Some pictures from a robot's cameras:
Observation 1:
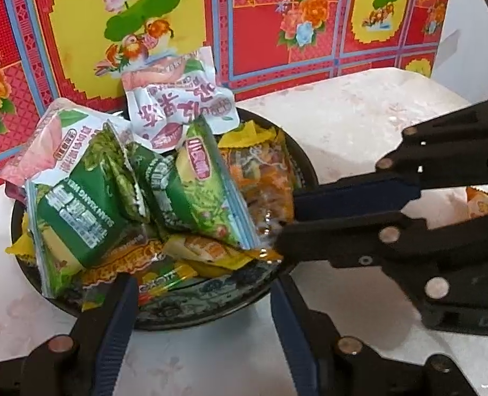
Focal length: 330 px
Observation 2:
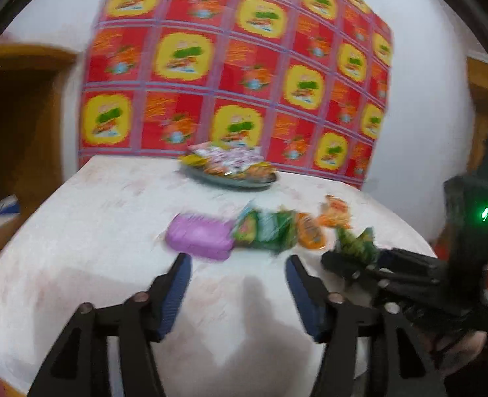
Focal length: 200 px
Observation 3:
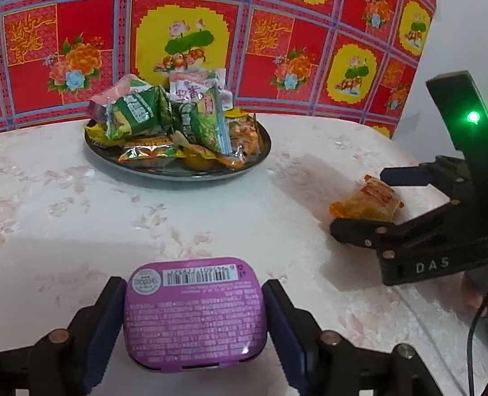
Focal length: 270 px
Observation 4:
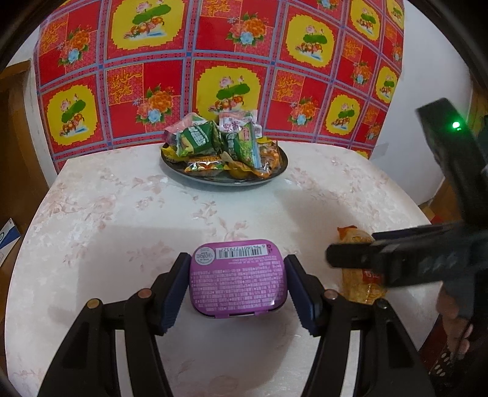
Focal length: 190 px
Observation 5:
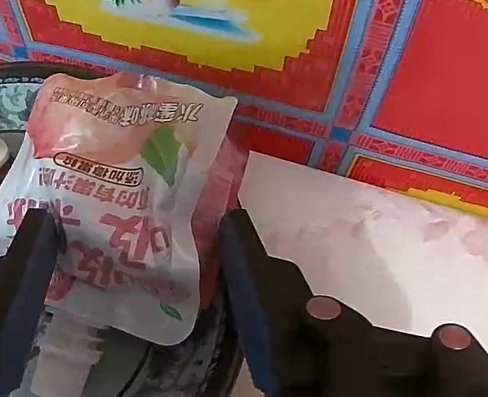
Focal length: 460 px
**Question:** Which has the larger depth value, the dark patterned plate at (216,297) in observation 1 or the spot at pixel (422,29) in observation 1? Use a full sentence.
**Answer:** Between the dark patterned plate at (216,297) in observation 1 and the spot at pixel (422,29) in observation 1, the more distant from the lens is the spot at pixel (422,29) in observation 1.

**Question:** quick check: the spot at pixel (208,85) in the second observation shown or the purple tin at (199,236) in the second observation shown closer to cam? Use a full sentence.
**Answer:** Looking at the spot at pixel (208,85) in the second observation shown and the purple tin at (199,236) in the second observation shown, the camera sits closer to the purple tin at (199,236) in the second observation shown.

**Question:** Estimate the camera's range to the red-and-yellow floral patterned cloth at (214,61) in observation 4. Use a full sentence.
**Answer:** Looking through the camera, the red-and-yellow floral patterned cloth at (214,61) in observation 4 is about 23.2 cm away.

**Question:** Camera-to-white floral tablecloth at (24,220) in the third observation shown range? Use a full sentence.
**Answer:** The white floral tablecloth at (24,220) in the third observation shown is at a depth of 14.2 cm.

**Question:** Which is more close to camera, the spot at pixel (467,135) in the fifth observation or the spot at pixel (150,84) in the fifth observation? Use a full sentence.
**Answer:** In the depth comparison of the spot at pixel (467,135) in the fifth observation and the spot at pixel (150,84) in the fifth observation, the closer one is the spot at pixel (150,84) in the fifth observation.

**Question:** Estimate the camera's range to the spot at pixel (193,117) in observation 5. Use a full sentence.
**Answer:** The spot at pixel (193,117) in observation 5 is at a depth of 12.2 cm.

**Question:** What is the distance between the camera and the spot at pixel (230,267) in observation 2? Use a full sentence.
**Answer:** The distance between the lens and the spot at pixel (230,267) in observation 2 is 15.3 cm.

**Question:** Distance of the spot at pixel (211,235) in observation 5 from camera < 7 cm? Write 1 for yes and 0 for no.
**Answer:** 0

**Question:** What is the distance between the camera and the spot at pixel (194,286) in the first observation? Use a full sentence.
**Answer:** The spot at pixel (194,286) in the first observation is at a depth of 13.5 cm.

